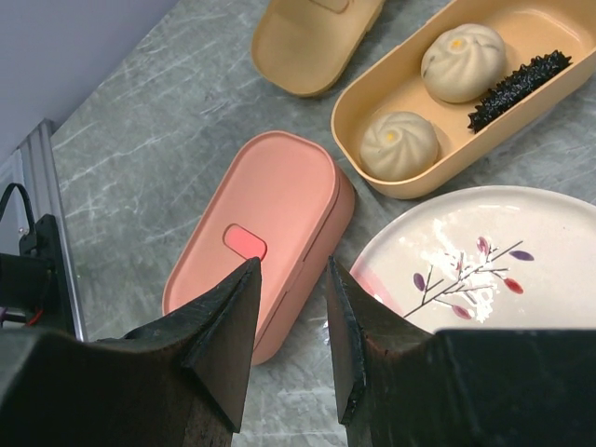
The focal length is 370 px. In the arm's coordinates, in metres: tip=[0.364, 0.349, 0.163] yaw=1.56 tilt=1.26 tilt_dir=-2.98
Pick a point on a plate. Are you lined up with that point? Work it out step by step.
Plate: pixel (485, 256)
Going straight down, the gripper lands at: (386, 304)
Offset right in the picture ≈ 0.070 m
Offset up in the picture ≈ 0.029 m
Picture right, in the arm's axes = (cos(yaw), sin(yaw)) = (cos(1.56), sin(1.56)) = (0.011, 1.000)
Picture up, in the arm's axes = (-sin(yaw), cos(yaw)) = (-1.000, 0.011)
Move = offset right * picture right + offset up * picture up = 0.070 * (0.011, 1.000) + 0.029 * (-1.000, 0.011) = (-0.028, 0.070) m
New position = tip + move = (0.364, 0.349) + (-0.028, 0.070) = (0.336, 0.419) m
Length of the move = sqrt((-0.028)^2 + 0.070^2) = 0.075 m
Lined up (within 0.02 m)? 0.075 >= 0.02, so no
